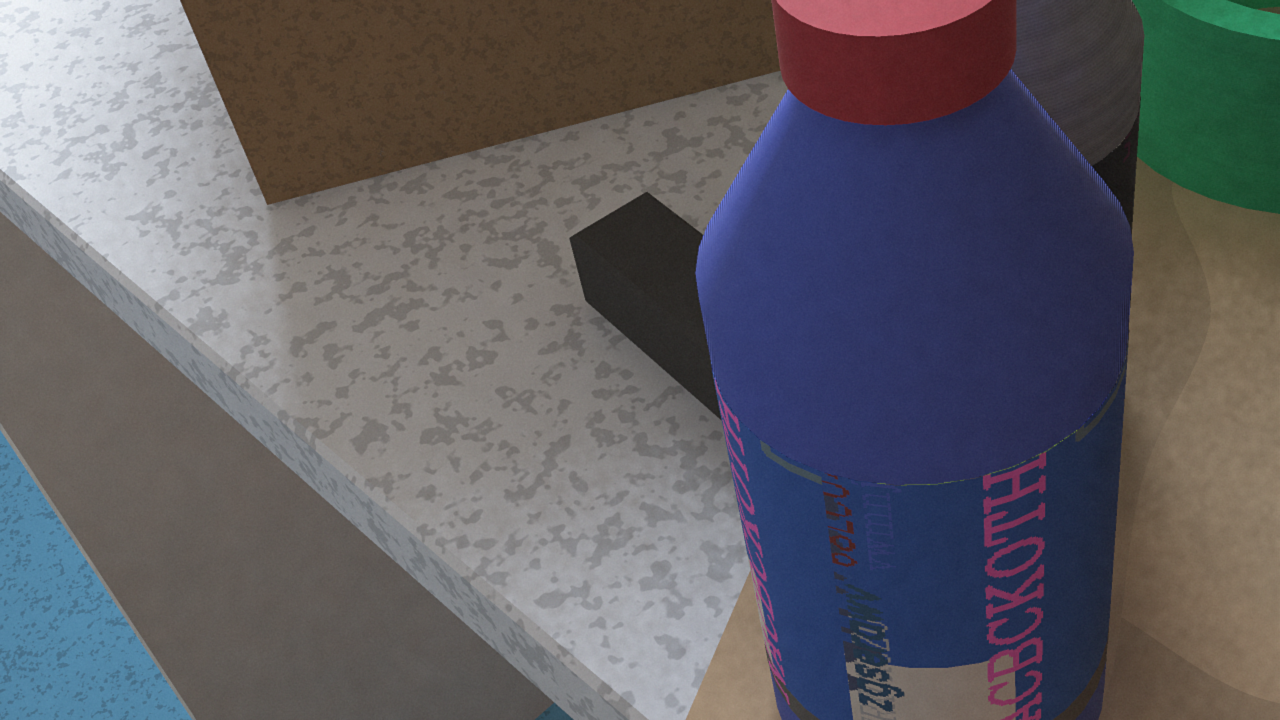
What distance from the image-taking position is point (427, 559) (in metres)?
0.359

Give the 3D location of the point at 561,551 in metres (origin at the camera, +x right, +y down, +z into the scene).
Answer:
(-0.017, 0.041, 0.343)

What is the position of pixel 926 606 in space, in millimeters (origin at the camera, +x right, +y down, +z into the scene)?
(43, 37, 240)

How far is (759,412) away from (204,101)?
0.312 m

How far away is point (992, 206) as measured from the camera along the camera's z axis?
0.670 feet

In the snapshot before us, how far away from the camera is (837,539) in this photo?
23.5 cm

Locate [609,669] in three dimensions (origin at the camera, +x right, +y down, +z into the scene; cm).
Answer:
(-0.6, 6.1, 32.0)

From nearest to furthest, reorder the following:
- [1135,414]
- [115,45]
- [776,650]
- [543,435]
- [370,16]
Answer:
[776,650]
[1135,414]
[543,435]
[370,16]
[115,45]

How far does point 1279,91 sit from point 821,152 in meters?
0.192

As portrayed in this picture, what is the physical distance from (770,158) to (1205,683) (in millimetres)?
145

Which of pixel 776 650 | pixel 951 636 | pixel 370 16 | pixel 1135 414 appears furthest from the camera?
pixel 370 16

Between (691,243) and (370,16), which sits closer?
(691,243)

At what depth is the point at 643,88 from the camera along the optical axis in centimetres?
44.4

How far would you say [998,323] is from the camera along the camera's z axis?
207 millimetres

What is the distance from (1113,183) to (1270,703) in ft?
0.320

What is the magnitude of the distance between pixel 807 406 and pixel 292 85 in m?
0.246

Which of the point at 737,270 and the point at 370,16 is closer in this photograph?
the point at 737,270

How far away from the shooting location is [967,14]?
0.618 feet

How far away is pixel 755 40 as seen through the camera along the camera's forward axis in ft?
1.445

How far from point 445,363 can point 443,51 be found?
0.290 ft

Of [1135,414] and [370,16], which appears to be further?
[370,16]

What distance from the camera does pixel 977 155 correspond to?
0.664ft

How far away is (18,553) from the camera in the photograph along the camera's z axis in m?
1.526
